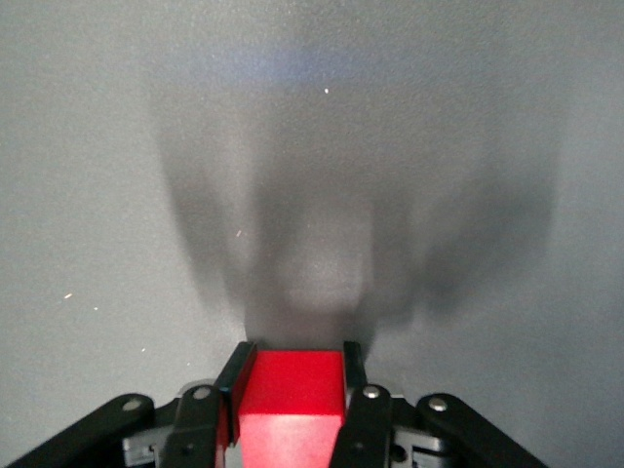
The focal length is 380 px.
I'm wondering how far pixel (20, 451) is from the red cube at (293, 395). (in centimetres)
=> 16 centimetres
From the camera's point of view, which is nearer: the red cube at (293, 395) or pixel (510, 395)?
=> the red cube at (293, 395)
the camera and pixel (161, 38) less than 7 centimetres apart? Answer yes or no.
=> no
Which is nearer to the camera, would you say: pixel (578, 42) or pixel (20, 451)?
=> pixel (578, 42)
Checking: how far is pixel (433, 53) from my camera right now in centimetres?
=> 12 centimetres
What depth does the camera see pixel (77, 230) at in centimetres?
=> 14 centimetres
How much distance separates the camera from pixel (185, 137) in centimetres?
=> 13 centimetres
